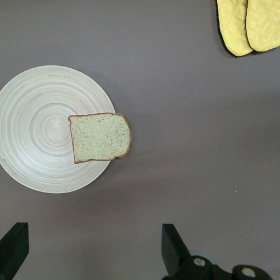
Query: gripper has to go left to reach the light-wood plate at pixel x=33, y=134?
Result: Yep
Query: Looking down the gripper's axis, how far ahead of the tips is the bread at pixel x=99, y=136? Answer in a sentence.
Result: Counting only the direction the gripper points, the bread at pixel x=99, y=136 is ahead of the jaw tips by 36.1 cm.
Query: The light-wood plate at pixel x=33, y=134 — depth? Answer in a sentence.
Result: Measured from the camera, the light-wood plate at pixel x=33, y=134 is 55.5 cm away.
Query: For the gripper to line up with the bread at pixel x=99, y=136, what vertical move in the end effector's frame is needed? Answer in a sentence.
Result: On the wrist cam picture, the bread at pixel x=99, y=136 is away from where the fingers aim, vertically, by 4.4 cm up.
